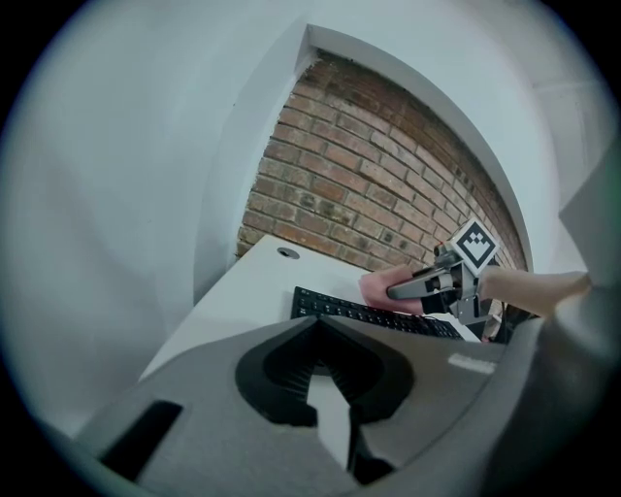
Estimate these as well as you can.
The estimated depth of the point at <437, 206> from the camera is 49.4 centimeters.
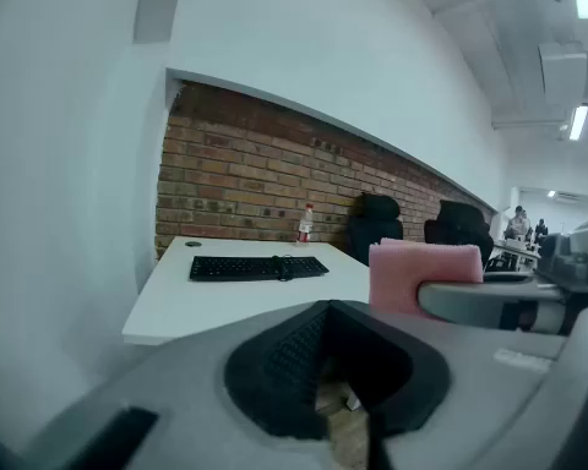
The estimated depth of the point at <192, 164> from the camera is 75.6 centimeters.
